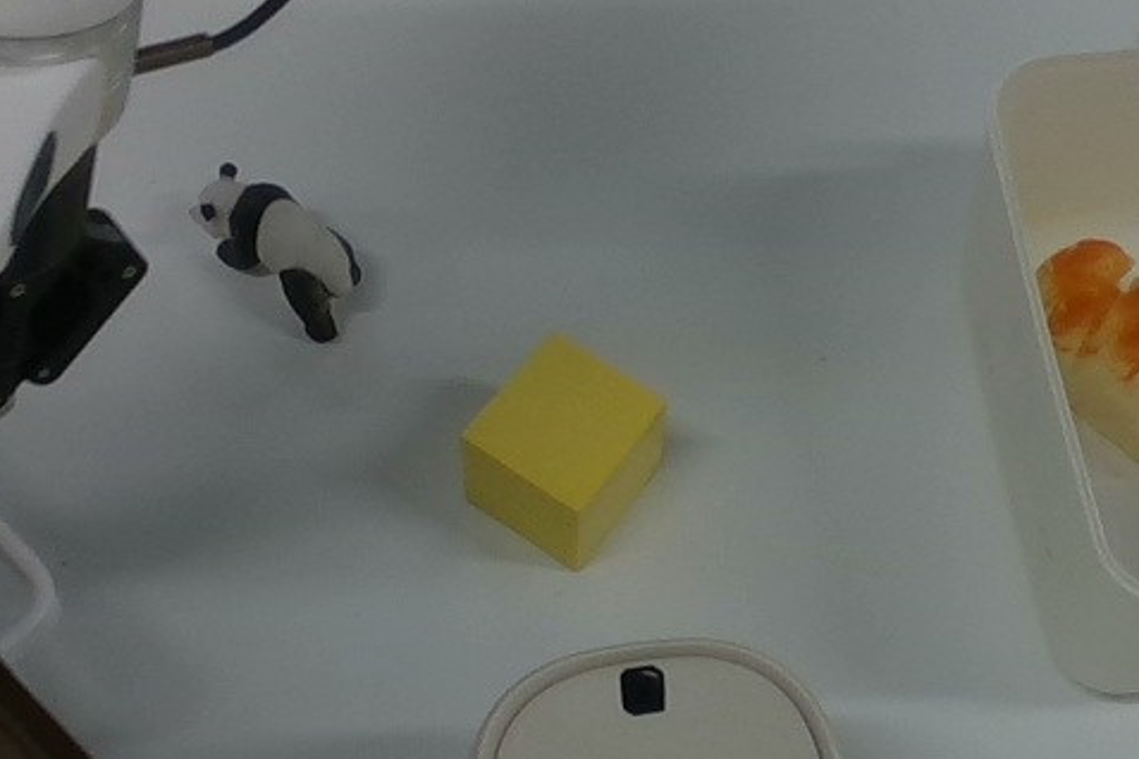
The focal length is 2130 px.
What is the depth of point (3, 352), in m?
0.69
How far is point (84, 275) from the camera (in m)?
0.70
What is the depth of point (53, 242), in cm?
63.1
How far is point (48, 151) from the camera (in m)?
0.57
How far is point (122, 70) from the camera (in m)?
0.59
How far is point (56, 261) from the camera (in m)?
0.64
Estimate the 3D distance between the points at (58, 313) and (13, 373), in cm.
2.8
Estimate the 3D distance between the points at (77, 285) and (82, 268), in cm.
0.8
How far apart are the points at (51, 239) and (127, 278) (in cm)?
7.9
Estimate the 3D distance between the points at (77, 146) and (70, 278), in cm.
12.3
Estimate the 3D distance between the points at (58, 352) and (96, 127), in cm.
13.8
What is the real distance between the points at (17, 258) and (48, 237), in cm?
1.1
